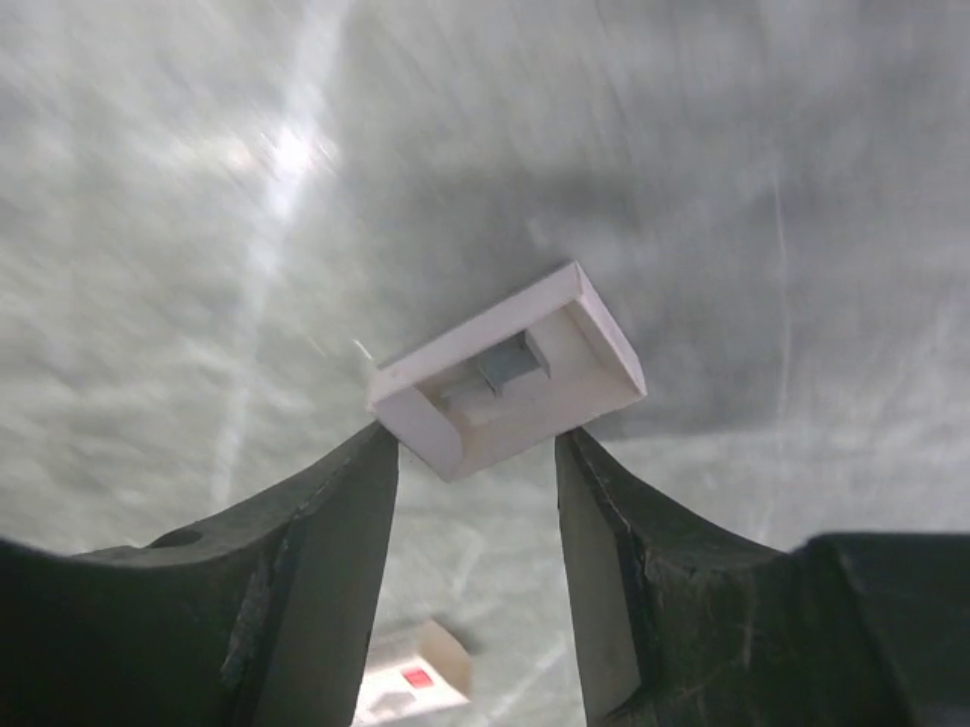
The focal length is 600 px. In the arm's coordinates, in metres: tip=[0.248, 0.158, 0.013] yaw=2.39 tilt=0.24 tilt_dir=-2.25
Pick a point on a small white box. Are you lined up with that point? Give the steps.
Small white box: at (540, 364)
Spot straight below the gripper: (474, 434)
Error right in the picture: about 0.015 m
Error up in the picture: about 0.025 m
Picture right, in the arm's axes = (cos(yaw), sin(yaw)) = (cos(2.39), sin(2.39)) = (-0.731, 0.683)
Picture up, in the arm's axes = (-sin(yaw), cos(yaw)) = (-0.683, -0.731)
Move = error right * picture right + error up * picture up = 0.015 * (-0.731, 0.683) + 0.025 * (-0.683, -0.731) = (-0.028, -0.008) m
Goal = tip + move = (0.248, 0.158) + (-0.028, -0.008) = (0.220, 0.150) m
Distance to move = sqrt((-0.028)^2 + (-0.008)^2) = 0.029 m
Lined up (within 0.02 m)? 0.029 >= 0.02, so no
